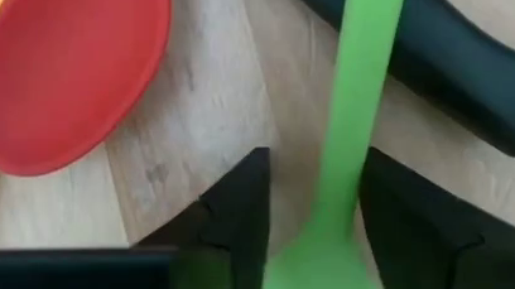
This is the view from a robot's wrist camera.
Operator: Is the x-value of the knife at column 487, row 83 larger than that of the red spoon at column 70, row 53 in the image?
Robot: yes
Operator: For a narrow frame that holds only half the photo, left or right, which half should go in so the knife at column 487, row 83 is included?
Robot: right
